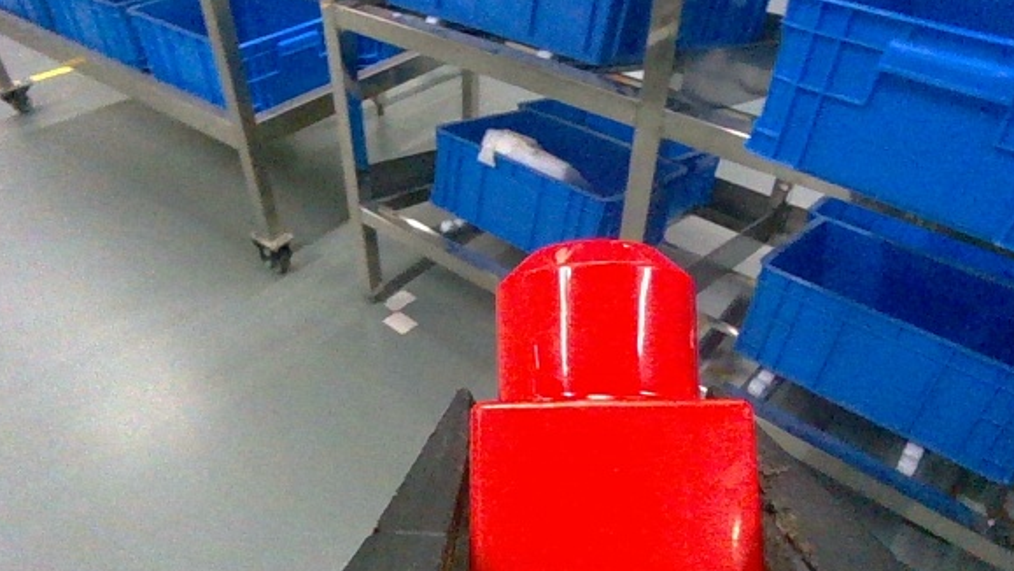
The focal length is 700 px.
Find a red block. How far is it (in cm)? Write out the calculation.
Position in the image: (613, 524)
Endpoints: (468, 477), (757, 477)
Size in pixels = 757 - 468 = 289 px
Physical size ~ 3.1 cm
Distance from the camera = focal length * physical size / size in pixels = 700 * 3.1 / 289 = 7.5 cm
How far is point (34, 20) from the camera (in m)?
2.003
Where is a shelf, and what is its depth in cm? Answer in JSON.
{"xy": [657, 104], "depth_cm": 89.0}
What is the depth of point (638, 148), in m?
0.941
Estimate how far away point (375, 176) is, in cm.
151.8
